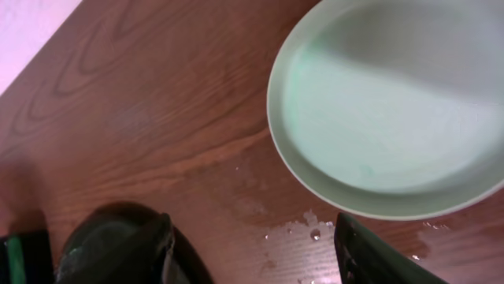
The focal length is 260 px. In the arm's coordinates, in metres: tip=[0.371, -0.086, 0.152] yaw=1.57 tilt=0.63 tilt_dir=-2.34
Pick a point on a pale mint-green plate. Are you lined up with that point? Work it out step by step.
Pale mint-green plate: pixel (386, 89)
Going straight down, the gripper lands at: (328, 180)
Offset right in the picture: about 0.044 m
Offset up in the picture: about 0.078 m
Picture right, in the arm's axes = (cos(yaw), sin(yaw)) = (cos(1.57), sin(1.57)) = (0.001, 1.000)
Picture up, in the arm's axes = (-sin(yaw), cos(yaw)) = (-1.000, 0.001)
Move = offset right * picture right + offset up * picture up = 0.044 * (0.001, 1.000) + 0.078 * (-1.000, 0.001) = (-0.078, 0.044) m
New position = tip + move = (0.371, -0.086) + (-0.078, 0.044) = (0.293, -0.042) m
Length of the move = sqrt((-0.078)^2 + 0.044^2) = 0.090 m
Lined up (within 0.02 m)? 0.090 >= 0.02, so no
